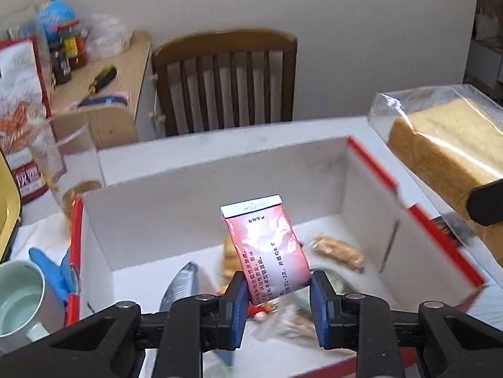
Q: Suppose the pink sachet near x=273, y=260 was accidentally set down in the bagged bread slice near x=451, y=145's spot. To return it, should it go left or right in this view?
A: left
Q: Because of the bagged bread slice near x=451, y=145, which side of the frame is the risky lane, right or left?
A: right
